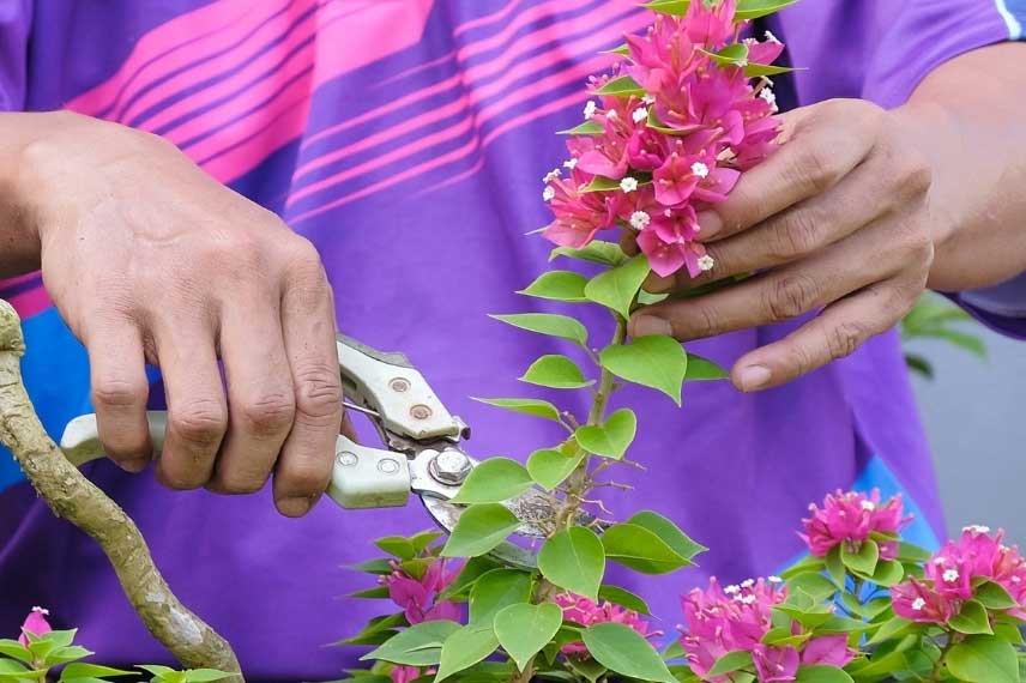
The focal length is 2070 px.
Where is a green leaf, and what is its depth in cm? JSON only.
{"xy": [548, 325], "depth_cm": 75.4}
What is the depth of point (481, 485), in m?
0.71
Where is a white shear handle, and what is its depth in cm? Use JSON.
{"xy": [346, 471], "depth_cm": 76.3}
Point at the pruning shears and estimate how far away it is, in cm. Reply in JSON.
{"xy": [392, 465], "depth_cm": 76.6}
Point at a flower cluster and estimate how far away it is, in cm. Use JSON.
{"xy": [855, 523], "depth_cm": 83.6}
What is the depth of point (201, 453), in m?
0.75
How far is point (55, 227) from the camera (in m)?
0.79
